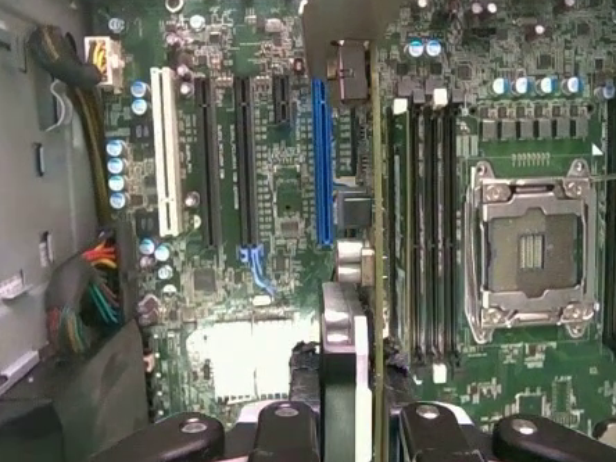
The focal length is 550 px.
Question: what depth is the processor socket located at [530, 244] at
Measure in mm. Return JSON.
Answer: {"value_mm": 302}

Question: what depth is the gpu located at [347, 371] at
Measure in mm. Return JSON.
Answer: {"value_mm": 131}

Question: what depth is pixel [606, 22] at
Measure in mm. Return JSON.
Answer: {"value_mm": 288}

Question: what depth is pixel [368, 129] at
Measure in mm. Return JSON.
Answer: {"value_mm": 289}

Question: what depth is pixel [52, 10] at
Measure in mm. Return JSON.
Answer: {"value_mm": 244}

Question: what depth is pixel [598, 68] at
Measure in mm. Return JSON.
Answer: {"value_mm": 291}

